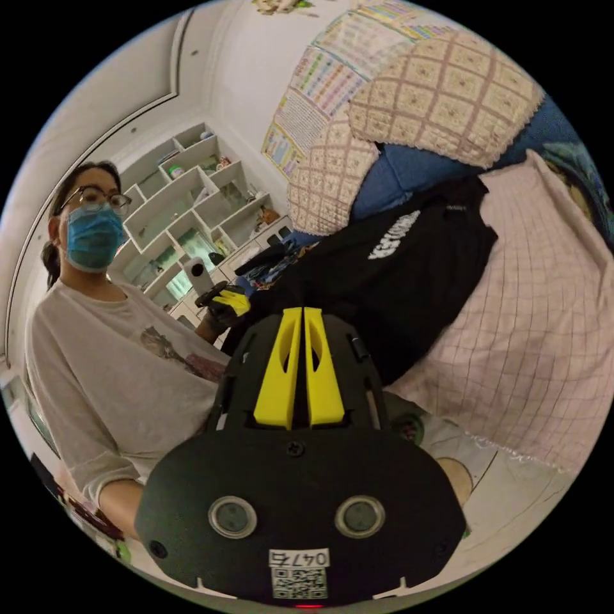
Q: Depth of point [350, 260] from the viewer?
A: From the viewpoint of this photo, point [350, 260] is 50.4 cm away.
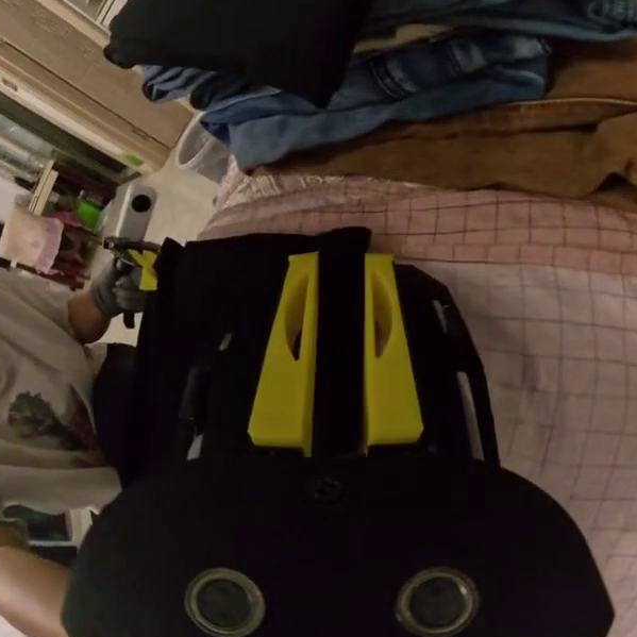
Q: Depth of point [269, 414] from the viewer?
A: From the viewpoint of this photo, point [269, 414] is 7.0 cm away.
